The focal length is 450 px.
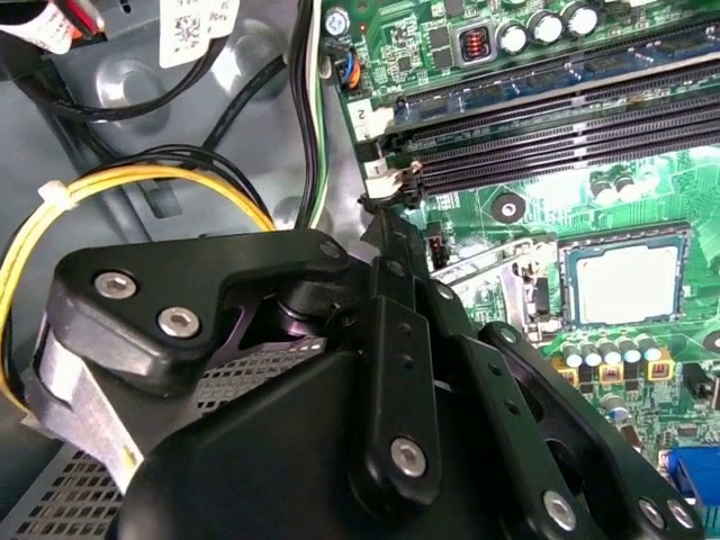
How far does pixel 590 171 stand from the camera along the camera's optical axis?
0.150m

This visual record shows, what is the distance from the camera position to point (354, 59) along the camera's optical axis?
5.10 inches

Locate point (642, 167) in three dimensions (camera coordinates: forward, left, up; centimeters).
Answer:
(14.7, -9.5, 3.3)

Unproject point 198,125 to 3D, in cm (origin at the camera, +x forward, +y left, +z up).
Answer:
(17.4, 6.3, 5.5)

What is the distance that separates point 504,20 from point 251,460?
0.422 ft

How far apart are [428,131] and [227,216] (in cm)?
9.6

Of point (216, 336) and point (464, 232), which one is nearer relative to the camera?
point (216, 336)

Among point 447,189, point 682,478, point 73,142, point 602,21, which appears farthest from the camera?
point 682,478

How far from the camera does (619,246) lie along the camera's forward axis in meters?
0.159

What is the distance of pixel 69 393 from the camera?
75 mm

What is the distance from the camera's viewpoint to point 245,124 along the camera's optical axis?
0.171 metres

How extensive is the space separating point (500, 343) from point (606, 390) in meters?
0.118

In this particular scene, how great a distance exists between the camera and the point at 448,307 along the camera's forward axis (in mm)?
124

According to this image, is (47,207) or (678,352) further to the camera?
(678,352)

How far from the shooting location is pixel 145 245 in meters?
0.084

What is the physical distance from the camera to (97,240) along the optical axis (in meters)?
0.180

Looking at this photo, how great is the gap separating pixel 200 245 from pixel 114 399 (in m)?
0.035

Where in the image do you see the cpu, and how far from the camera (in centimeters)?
[626, 281], 16.3 centimeters
